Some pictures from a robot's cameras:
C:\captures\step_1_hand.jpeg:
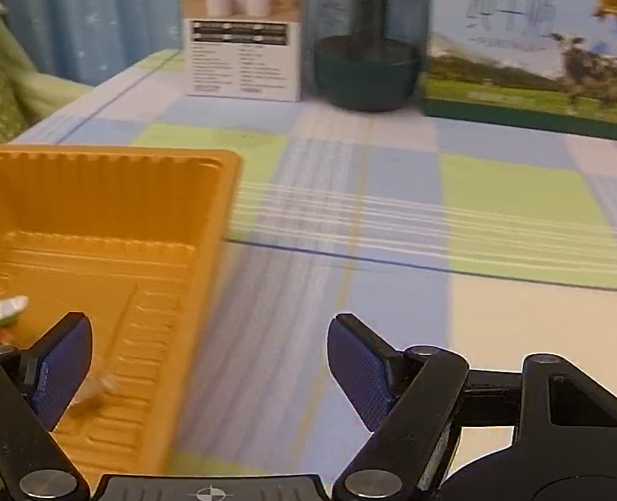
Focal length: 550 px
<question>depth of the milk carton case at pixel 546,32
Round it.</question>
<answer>Estimated at 51 centimeters.</answer>
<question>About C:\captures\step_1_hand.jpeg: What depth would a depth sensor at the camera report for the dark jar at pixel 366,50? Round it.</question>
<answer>56 centimeters from the camera.</answer>
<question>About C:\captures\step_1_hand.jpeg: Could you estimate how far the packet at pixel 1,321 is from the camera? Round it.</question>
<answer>Its depth is about 28 centimeters.</answer>
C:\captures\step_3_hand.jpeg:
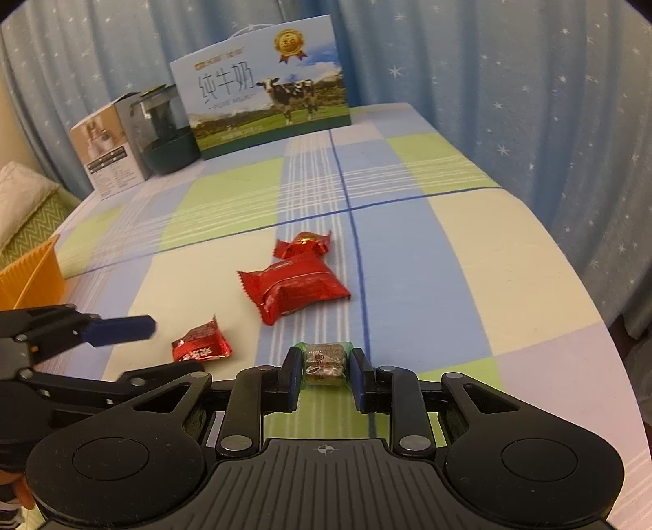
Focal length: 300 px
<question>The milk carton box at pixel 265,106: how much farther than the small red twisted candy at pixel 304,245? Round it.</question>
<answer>Estimated 20 centimeters.</answer>
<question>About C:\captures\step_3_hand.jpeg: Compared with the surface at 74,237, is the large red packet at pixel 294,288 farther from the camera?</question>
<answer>no</answer>
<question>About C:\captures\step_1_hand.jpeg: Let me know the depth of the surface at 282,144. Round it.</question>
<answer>It's roughly 52 centimeters from the lens.</answer>
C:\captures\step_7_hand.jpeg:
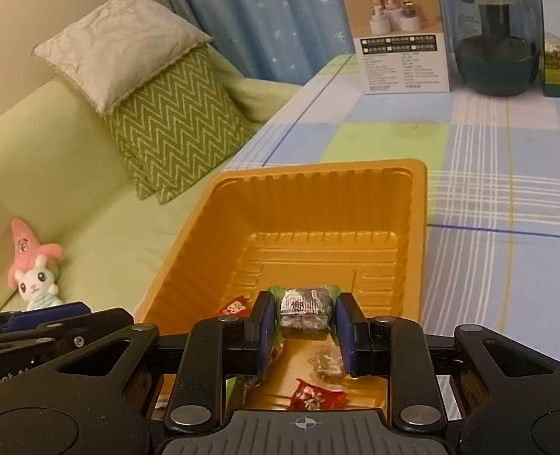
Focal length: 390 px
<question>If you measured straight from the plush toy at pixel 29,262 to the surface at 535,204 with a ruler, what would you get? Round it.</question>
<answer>My estimate is 122 centimeters.</answer>
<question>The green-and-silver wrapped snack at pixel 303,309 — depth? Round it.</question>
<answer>Close to 13 centimeters.</answer>
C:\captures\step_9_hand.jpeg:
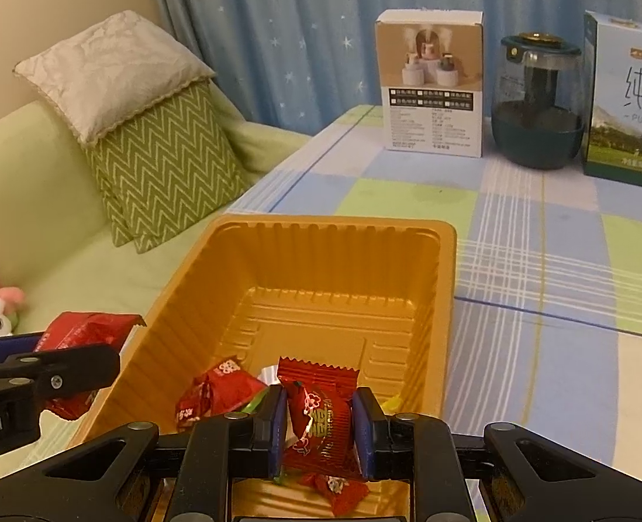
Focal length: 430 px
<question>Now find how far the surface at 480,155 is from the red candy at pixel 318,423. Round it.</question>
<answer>Somewhere around 50 centimeters.</answer>
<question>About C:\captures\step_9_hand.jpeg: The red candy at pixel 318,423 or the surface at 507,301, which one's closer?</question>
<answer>the red candy at pixel 318,423</answer>
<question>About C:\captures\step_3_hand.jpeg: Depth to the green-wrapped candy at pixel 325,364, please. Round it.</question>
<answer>The depth is 13 centimeters.</answer>
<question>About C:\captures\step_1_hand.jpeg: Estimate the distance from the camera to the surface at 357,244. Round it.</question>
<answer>I'd estimate 40 centimeters.</answer>
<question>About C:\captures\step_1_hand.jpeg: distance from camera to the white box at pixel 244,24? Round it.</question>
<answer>I'd estimate 56 centimeters.</answer>
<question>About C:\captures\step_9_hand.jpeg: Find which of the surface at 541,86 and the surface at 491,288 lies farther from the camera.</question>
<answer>The more distant is the surface at 541,86.</answer>
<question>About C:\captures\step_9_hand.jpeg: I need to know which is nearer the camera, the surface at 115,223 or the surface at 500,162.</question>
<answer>The surface at 500,162 is nearer the lens.</answer>
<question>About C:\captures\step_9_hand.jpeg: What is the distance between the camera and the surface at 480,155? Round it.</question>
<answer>The surface at 480,155 sits about 54 centimeters away.</answer>
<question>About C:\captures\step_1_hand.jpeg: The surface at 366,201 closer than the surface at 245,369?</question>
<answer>no</answer>
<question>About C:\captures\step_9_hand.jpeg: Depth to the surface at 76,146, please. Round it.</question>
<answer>That's 103 centimeters.</answer>
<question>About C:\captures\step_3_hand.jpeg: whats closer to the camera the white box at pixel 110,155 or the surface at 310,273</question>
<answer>Looks like the surface at 310,273.</answer>
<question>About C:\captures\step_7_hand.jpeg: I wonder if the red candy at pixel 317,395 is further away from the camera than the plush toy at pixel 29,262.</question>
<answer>no</answer>
